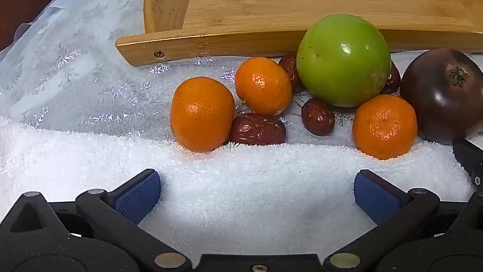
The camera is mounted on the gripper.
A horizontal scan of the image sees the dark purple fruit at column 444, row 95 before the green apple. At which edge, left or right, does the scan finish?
Left.

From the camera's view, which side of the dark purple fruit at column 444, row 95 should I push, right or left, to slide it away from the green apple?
Left.

